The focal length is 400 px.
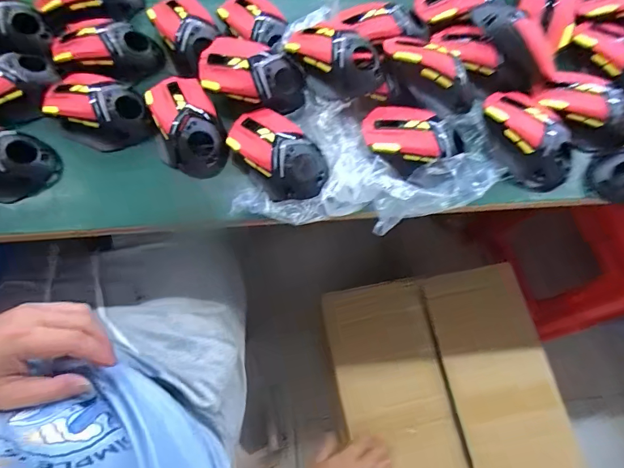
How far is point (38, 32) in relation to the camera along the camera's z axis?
48.0 cm

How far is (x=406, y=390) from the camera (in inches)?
26.46

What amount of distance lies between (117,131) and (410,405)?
0.593 m

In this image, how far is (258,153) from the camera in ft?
1.340

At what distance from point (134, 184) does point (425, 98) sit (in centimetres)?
33.4

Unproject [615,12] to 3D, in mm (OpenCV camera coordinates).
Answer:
(359, -262, 471)

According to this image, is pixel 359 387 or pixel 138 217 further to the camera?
pixel 359 387

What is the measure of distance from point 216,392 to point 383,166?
326 mm

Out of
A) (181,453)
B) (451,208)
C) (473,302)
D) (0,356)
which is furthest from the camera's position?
(473,302)

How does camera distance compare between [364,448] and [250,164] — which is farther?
[364,448]

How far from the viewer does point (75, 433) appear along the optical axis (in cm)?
32.6

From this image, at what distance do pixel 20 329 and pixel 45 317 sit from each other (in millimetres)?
22

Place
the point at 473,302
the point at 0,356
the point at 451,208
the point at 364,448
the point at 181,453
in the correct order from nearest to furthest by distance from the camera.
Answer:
the point at 0,356 → the point at 181,453 → the point at 451,208 → the point at 364,448 → the point at 473,302

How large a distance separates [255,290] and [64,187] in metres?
0.795

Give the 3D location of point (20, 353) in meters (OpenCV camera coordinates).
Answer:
(-0.246, 0.101, 0.337)

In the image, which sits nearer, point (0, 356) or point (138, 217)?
point (0, 356)

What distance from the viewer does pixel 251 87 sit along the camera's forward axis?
0.418 metres

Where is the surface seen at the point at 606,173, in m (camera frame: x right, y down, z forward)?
(0.310, -0.064, 0.420)

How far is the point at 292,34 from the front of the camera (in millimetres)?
450

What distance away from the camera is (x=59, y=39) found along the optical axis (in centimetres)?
46.8

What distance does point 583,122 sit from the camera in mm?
434

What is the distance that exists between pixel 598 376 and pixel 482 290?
0.647 metres

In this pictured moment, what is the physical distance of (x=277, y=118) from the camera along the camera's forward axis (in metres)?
0.426
